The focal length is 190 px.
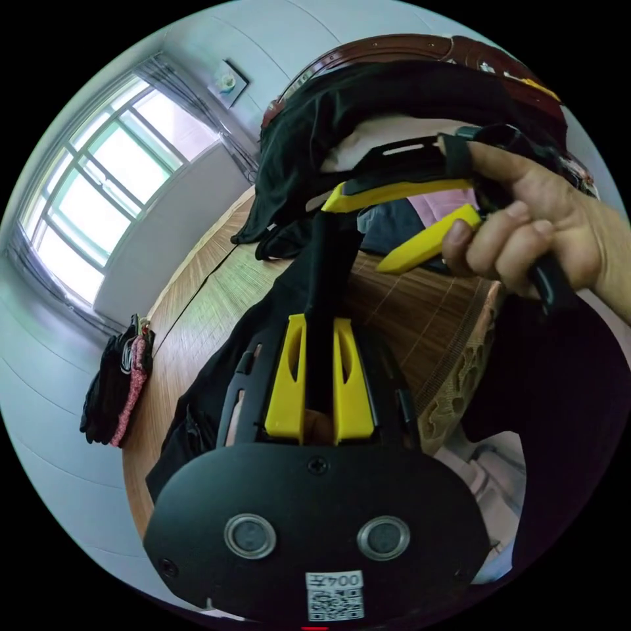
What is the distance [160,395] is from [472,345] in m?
0.73

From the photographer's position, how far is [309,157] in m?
0.32

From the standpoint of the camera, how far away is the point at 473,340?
0.513ft

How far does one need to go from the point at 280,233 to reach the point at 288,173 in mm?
167

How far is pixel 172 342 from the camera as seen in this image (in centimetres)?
52.0

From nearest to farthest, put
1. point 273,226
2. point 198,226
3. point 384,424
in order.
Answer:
point 384,424, point 273,226, point 198,226

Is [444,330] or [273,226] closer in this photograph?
[444,330]

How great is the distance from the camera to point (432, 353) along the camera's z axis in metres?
0.17

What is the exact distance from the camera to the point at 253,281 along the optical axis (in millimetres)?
417

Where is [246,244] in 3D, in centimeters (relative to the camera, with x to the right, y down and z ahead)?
(-23.7, -25.5, 56.1)

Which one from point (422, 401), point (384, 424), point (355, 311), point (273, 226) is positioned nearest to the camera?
point (384, 424)

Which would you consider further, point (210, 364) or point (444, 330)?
point (210, 364)

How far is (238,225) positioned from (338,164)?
61.3cm

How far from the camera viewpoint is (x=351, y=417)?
65mm

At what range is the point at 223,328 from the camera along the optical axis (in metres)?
0.39

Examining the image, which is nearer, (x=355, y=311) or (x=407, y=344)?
(x=407, y=344)

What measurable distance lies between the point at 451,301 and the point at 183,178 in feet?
7.50

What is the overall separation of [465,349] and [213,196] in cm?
224.6

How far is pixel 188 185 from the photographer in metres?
1.28

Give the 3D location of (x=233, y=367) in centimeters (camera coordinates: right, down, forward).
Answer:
(-12.9, 7.0, 26.4)

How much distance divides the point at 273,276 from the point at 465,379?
0.38 metres

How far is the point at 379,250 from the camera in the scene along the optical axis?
0.25 metres

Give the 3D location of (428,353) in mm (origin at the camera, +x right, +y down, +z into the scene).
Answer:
(114, 33, 169)
